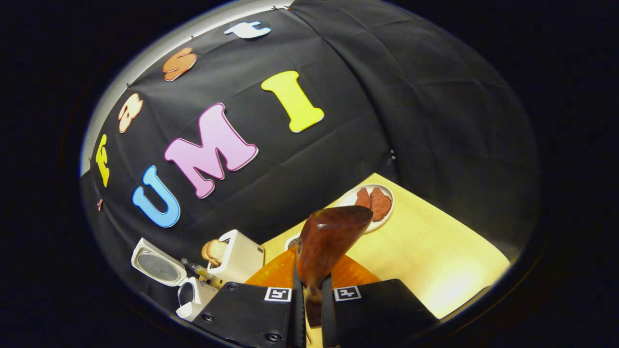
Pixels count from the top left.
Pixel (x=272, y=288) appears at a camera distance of 64mm.
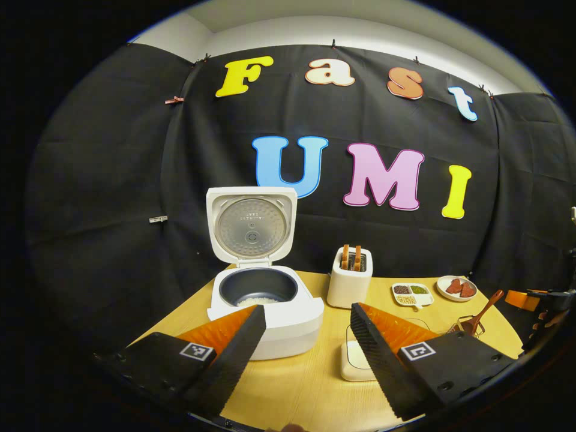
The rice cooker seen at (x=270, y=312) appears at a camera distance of 301mm.
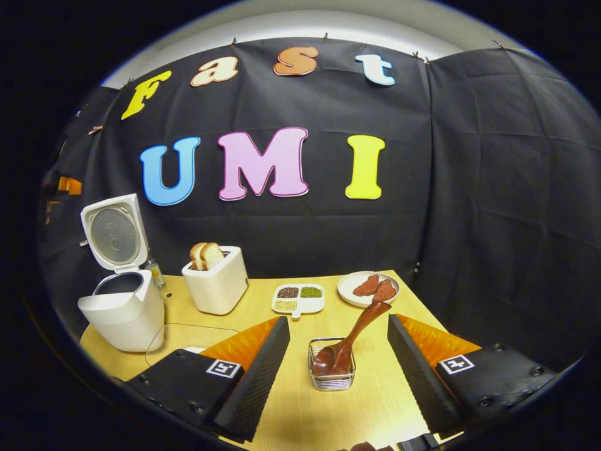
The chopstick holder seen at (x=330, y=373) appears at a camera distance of 231mm.
